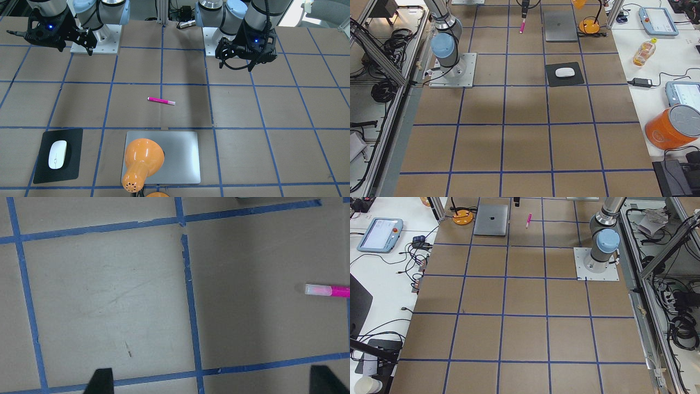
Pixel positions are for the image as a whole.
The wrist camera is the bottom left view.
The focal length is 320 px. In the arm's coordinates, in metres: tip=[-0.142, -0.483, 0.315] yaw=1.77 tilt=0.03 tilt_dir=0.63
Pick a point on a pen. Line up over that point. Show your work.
Pen: at (349, 292)
Where the gripper would land: (190, 269)
Gap right in the picture ≈ 0.235 m
Gap up in the picture ≈ -0.036 m
Picture right, in the arm's axes = (cos(yaw), sin(yaw)) = (cos(1.77), sin(1.77)) = (-0.198, 0.980)
Picture up, in the arm's axes = (-sin(yaw), cos(yaw)) = (-0.980, -0.198)
Move = gap right × picture right + gap up × picture up = 0.235 × (-0.198, 0.980) + (-0.036) × (-0.980, -0.198) = (-0.011, 0.237) m
New position = tip + move = (-0.142, -0.483) + (-0.011, 0.237) = (-0.153, -0.246) m
Distance to move = √((-0.011)² + 0.237²) = 0.237 m
Already lined up (within 0.02 m)? 0.237 ≥ 0.02, so no
